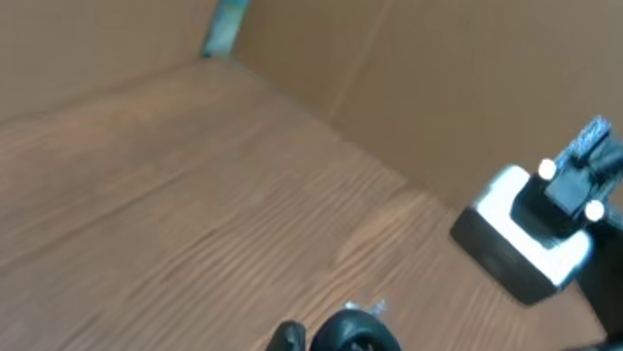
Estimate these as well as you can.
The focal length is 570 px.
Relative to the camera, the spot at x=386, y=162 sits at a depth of 893 mm.
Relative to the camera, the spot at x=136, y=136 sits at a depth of 711 mm.
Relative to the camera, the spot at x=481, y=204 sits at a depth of 194 mm.
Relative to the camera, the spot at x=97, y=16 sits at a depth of 666 mm.
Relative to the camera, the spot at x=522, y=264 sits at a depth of 189 mm.
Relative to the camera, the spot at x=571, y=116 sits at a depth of 725 mm.
